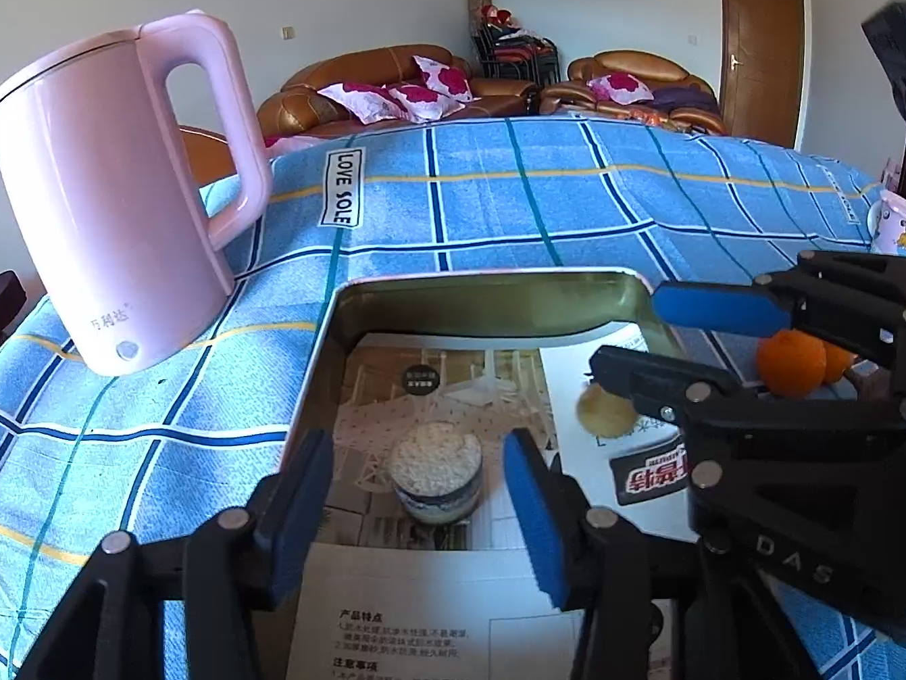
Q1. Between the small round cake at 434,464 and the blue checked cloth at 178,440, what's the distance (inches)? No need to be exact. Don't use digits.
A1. five inches

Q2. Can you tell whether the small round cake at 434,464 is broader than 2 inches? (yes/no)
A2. no

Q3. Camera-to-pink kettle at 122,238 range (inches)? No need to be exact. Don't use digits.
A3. eight inches

